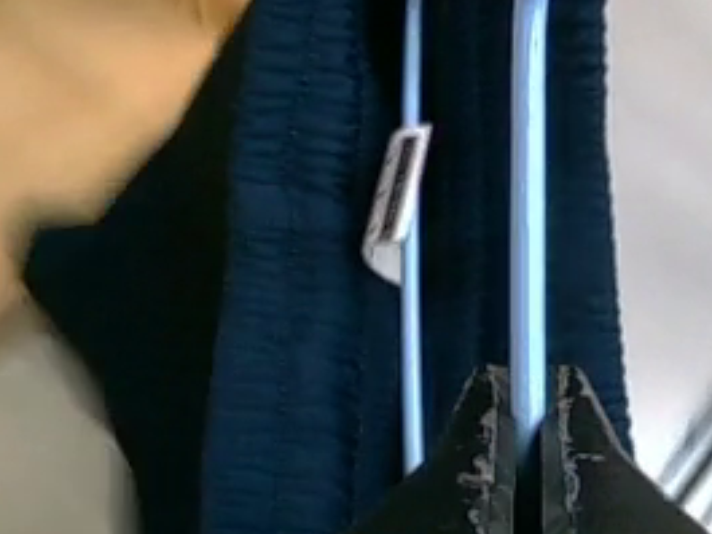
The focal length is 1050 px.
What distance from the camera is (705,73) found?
774 mm

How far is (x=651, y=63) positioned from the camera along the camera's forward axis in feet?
2.548

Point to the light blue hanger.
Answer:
(530, 140)

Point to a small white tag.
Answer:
(393, 202)

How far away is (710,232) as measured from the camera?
713 millimetres

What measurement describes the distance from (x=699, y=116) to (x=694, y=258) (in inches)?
4.85

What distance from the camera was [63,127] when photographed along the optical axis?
0.714 meters

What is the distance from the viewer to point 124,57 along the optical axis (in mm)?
741

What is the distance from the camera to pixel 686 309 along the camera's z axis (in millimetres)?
685

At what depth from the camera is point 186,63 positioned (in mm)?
741

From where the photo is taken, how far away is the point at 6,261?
67.0cm

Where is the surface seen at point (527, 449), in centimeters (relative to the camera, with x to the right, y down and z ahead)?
(1.8, 1.9, 10.6)

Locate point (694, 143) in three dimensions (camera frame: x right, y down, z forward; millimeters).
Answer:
(249, -92, 745)

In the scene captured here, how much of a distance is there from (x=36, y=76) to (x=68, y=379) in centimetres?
21.3
